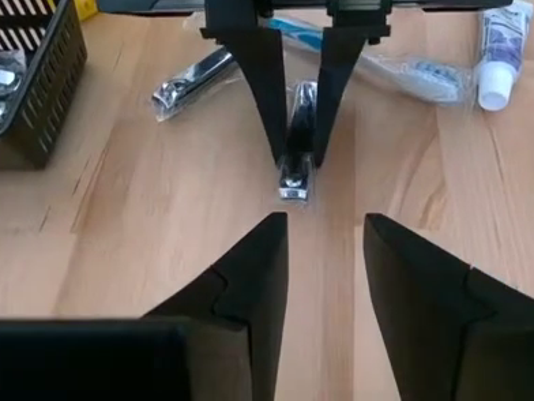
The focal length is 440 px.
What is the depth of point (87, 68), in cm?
27.8
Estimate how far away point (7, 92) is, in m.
0.264
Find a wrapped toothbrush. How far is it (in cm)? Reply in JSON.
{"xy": [380, 63], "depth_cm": 25.9}
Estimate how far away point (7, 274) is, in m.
0.209
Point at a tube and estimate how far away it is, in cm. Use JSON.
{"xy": [501, 47], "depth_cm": 25.1}
